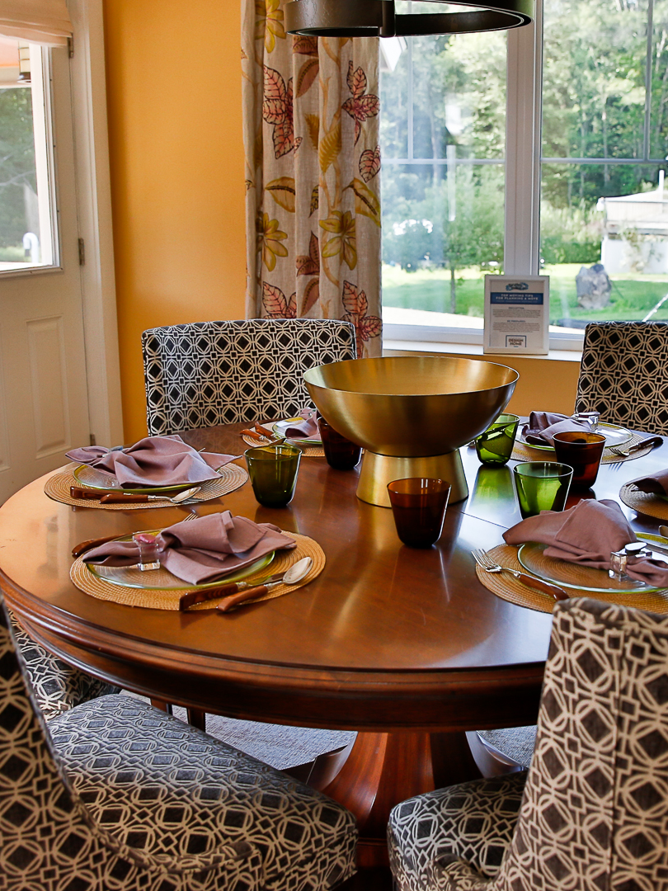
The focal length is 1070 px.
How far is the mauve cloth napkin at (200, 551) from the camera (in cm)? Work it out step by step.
Edge pixels: (84, 559), (292, 543)
Actual size ≈ 28.8 cm
Apparent size = √((292 − 84)² + (559 − 543)²) = 209 px
Depth = focal length × actual size / apparent size = 1070 × 28.8 / 209 = 147.4 cm
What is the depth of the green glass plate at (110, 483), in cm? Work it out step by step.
Edge pixels: (76, 469), (196, 486)
Actual size ≈ 21.2 cm
Apparent size = √((196 − 76)² + (486 − 469)²) = 121 px
Depth = focal length × actual size / apparent size = 1070 × 21.2 / 121 = 187.5 cm
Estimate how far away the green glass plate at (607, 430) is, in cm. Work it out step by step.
Edge pixels: (518, 434), (640, 436)
Actual size ≈ 25.5 cm
Apparent size = √((640 − 518)² + (436 − 434)²) = 122 px
Depth = focal length × actual size / apparent size = 1070 × 25.5 / 122 = 223.6 cm
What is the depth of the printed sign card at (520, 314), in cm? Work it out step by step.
Edge pixels: (516, 275), (516, 354)
Actual size ≈ 26.5 cm
Apparent size = 354 − 275 = 79 px
Depth = focal length × actual size / apparent size = 1070 × 26.5 / 79 = 358.9 cm
